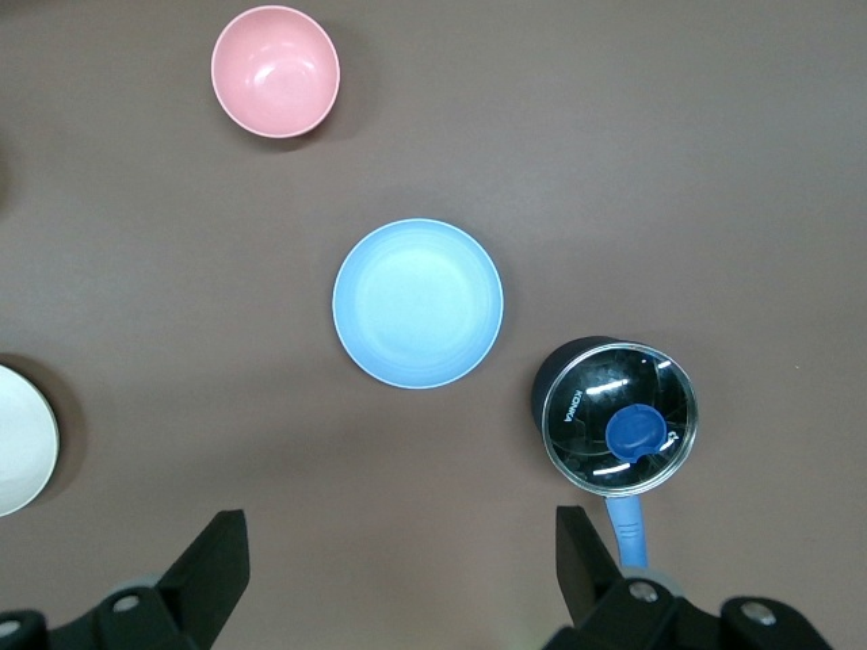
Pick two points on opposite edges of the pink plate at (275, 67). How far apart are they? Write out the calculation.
True size ~ 13.7 cm
Opposite edges: (212, 71), (339, 71)
Size in the image = 339 - 212 = 127 px
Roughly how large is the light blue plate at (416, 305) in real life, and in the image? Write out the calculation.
True size ~ 20.1 cm
Opposite edges: (391, 223), (444, 384)
Size in the image = sqrt((444 - 391)**2 + (384 - 223)**2) = 169 px
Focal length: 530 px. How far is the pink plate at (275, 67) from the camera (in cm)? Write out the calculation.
Depth = focal length * true size / size in the image = 530 * 13.7 / 127 = 57.2 cm
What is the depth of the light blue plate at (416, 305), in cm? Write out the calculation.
Depth = focal length * true size / size in the image = 530 * 20.1 / 169 = 63.0 cm
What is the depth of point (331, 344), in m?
0.645
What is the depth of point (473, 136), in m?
0.620
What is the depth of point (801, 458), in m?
0.673
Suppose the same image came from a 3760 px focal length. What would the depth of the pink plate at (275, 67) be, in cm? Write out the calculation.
Depth = focal length * true size / size in the image = 3760 * 13.7 / 127 = 405.6 cm
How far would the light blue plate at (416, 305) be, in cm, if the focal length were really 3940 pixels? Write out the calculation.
Depth = focal length * true size / size in the image = 3940 * 20.1 / 169 = 468.6 cm
